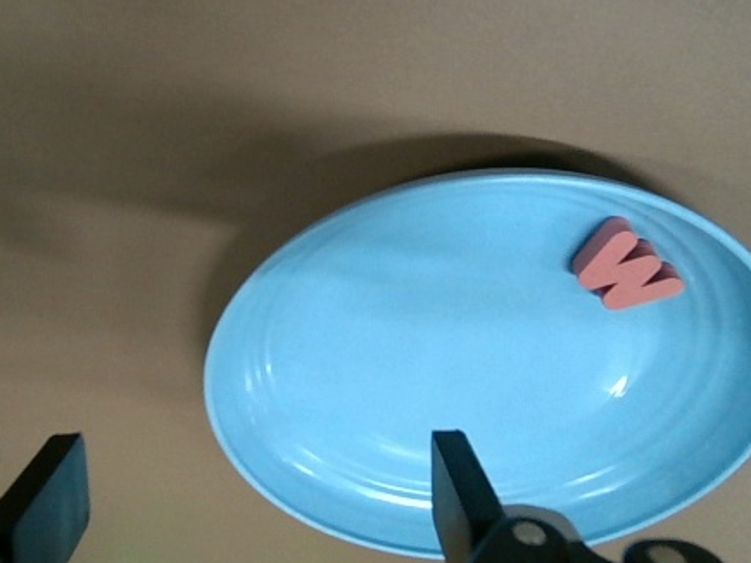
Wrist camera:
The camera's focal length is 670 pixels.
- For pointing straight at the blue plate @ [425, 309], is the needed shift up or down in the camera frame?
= up
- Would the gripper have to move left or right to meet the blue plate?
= right
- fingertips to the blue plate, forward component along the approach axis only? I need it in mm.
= 74
